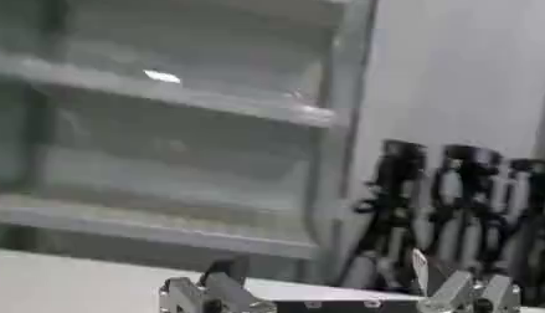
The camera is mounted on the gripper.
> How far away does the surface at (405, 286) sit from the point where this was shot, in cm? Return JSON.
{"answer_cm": 114.8}
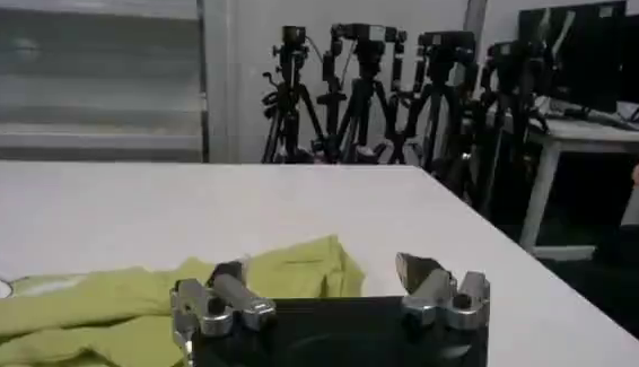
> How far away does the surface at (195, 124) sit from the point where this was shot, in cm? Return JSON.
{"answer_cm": 122.7}
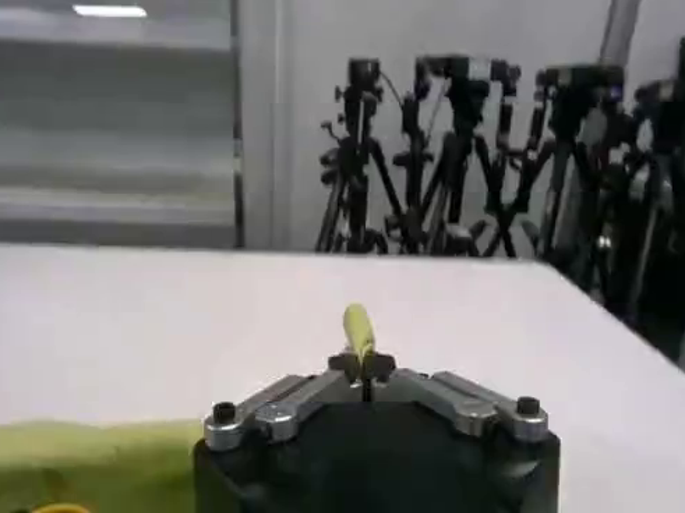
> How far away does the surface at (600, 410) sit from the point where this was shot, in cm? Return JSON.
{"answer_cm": 30.8}
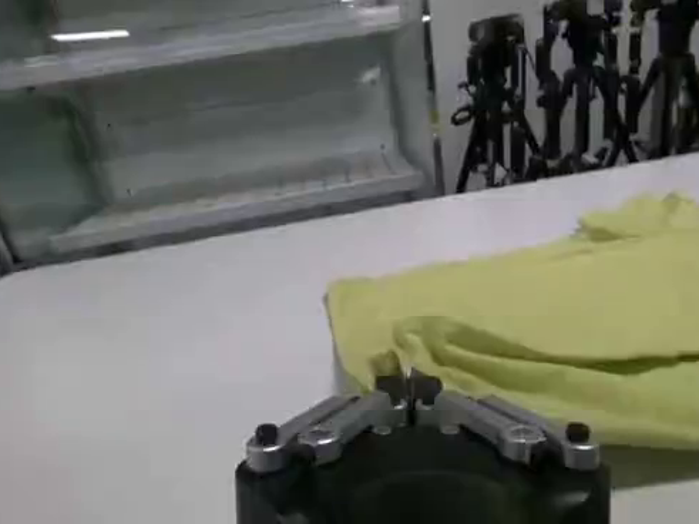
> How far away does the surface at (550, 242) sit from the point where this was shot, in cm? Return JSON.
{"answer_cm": 48.8}
